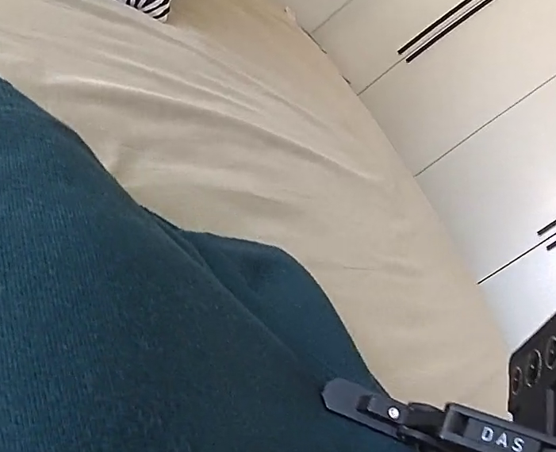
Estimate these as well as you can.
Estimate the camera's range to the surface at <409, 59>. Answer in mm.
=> Estimated at 1709 mm.
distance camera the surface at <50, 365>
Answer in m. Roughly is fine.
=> 0.14 m from the camera.
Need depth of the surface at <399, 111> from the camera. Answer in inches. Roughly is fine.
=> Around 67 in.
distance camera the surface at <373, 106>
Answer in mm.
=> The surface at <373, 106> sits about 1775 mm away.
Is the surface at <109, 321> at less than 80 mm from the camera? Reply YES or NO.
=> NO
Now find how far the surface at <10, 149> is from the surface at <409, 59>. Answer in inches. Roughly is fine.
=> About 68 in apart.
